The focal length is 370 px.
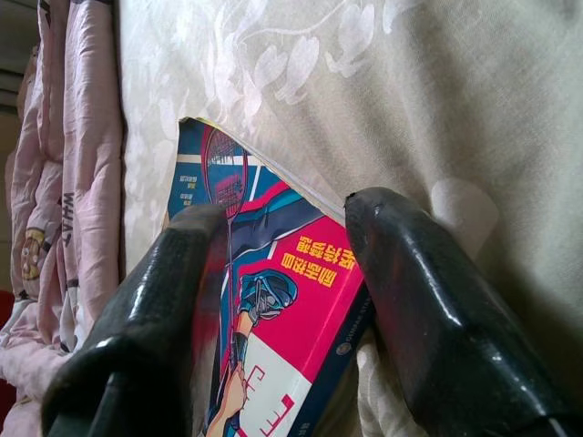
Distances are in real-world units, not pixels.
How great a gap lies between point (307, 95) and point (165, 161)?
183 mm

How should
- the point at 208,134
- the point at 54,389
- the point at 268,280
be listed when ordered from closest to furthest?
the point at 54,389 < the point at 268,280 < the point at 208,134

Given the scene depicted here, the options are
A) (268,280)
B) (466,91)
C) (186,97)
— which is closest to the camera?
(466,91)

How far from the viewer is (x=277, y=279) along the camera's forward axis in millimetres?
138

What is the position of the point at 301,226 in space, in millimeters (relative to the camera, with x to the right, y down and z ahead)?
(4, 4, 130)

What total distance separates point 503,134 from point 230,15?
17.6 cm

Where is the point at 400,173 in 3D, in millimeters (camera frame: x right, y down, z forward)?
(30, -12, 98)

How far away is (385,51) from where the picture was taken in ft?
0.33

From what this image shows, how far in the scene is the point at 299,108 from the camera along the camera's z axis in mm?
141

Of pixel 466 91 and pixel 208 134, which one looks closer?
pixel 466 91

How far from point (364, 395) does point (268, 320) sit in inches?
2.04

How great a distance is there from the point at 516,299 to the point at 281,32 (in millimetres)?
135

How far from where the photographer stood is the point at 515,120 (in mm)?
78

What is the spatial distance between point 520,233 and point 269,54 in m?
0.13

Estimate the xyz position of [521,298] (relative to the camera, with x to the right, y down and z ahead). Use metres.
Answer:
(0.050, 0.018, 0.077)

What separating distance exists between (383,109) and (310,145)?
0.117 ft

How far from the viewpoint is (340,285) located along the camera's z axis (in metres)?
0.11

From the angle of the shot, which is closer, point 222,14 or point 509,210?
point 509,210

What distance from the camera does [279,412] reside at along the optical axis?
12.7 centimetres

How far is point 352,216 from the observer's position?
4.19 inches

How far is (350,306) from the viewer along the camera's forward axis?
0.10 m

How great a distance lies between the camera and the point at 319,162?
0.13 meters
